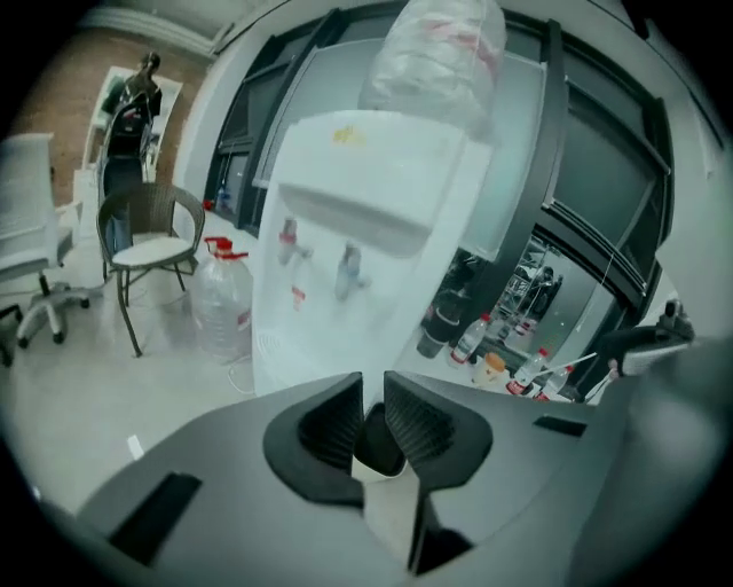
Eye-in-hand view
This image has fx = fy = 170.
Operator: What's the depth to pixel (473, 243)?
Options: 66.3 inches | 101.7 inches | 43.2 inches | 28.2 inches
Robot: 28.2 inches
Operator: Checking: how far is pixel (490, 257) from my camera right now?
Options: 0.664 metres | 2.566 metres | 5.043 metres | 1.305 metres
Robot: 0.664 metres
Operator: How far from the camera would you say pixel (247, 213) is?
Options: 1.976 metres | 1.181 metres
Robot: 1.181 metres
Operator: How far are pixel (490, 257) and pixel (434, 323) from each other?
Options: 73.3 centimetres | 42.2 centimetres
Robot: 42.2 centimetres
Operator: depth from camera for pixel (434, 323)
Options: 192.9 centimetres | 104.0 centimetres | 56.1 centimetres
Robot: 56.1 centimetres
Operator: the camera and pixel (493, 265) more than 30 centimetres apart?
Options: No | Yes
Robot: Yes
